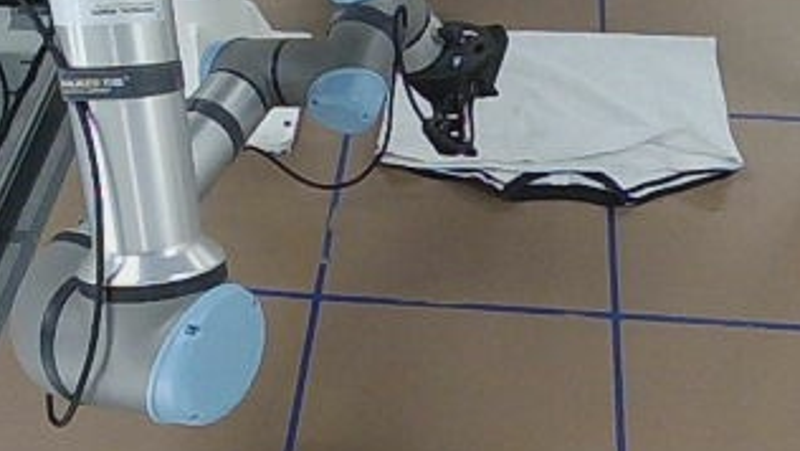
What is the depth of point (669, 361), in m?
1.198
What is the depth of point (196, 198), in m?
0.727
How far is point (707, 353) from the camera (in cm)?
120.5
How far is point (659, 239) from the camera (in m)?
1.316
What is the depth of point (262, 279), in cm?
126.7
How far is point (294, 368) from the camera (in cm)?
119.1
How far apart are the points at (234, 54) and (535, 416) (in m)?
0.546
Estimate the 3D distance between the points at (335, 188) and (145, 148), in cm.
69.0
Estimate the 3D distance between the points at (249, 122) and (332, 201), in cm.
36.3
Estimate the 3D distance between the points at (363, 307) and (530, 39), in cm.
60.5
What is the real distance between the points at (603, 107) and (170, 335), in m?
0.946
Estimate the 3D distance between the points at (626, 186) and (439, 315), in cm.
35.5
